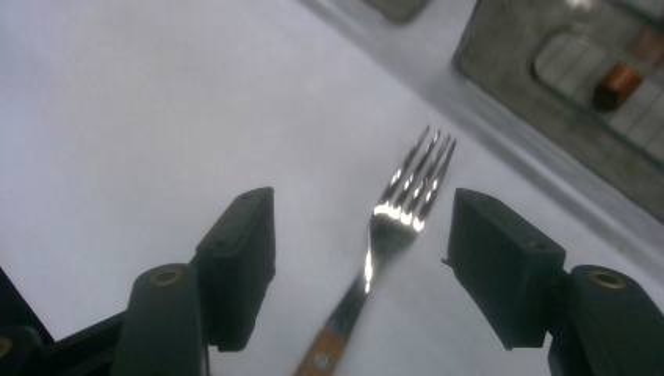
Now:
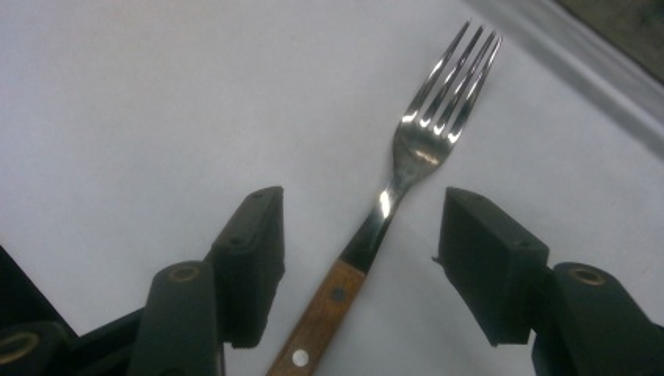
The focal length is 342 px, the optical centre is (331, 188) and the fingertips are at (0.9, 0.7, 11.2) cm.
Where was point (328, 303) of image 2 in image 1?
[314, 366]
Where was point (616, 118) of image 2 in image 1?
[561, 202]
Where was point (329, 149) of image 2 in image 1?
[316, 230]
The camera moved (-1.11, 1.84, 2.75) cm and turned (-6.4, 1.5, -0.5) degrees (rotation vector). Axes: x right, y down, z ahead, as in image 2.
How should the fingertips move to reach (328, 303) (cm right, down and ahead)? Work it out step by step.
In image 1: (314, 366)
Lens distortion: small
Corrected for the turn = (314, 366) rotated by (6.4, -1.5, 0.5) degrees = (305, 320)
Shift in x = 305 - 328 = -23 px
Pixels from centre = 305 - 331 = -26 px
Depth = (focal length * move right - pixels from centre * move ahead) / shift = (342 * (-1.11) - (-26) * 2.75) / (-23) = (-379.62 - (-71.5)) / (-23) = -308.12 / (-23) = 13.4 cm
Right of the camera = (x - centre x) * depth / focal length = (328 - 331) * 13.4 / 342 = -0.1 cm
Down from the camera = (y - centre y) * depth / focal length = (303 - 188) * 13.4 / 342 = 4.5 cm
Offset = (right, down, depth) - fingertips = (-0.1, 4.5, 13.4) - (0.9, 0.7, 11.2) = (-1.0, 3.8, 2.2) cm
Between the fingers? no
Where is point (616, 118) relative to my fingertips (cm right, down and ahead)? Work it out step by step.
In image 1: (561, 202)
Lens distortion: small
Corrected for the turn = (561, 202) rotated by (6.4, -1.5, 0.5) degrees = (549, 166)
Shift in x = 549 - 616 = -67 px
Pixels from centre = 549 - 331 = 218 px
Depth = (focal length * move right - pixels from centre * move ahead) / shift = (342 * (-1.11) - 218 * 2.75) / (-67) = (-379.62 - 599.5) / (-67) = -979.12 / (-67) = 14.6 cm
Right of the camera = (x - centre x) * depth / focal length = (616 - 331) * 14.6 / 342 = 12.2 cm
Down from the camera = (y - centre y) * depth / focal length = (118 - 188) * 14.6 / 342 = -3.0 cm
Offset = (right, down, depth) - fingertips = (12.2, -3.0, 14.6) - (0.9, 0.7, 11.2) = (11.3, -3.7, 3.4) cm
Between the fingers? no
